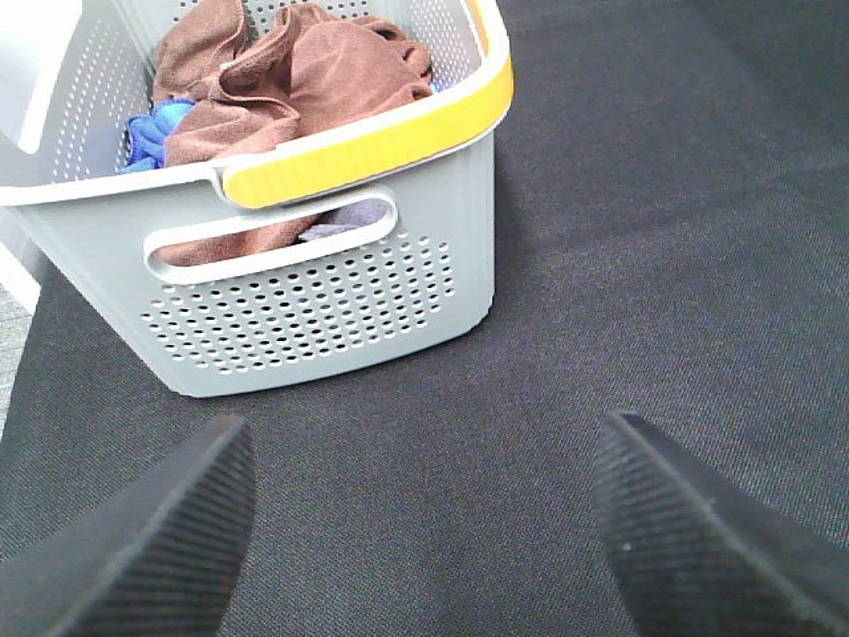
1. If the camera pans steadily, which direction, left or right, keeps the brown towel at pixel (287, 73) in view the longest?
left
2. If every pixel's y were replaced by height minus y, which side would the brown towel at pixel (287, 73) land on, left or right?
left
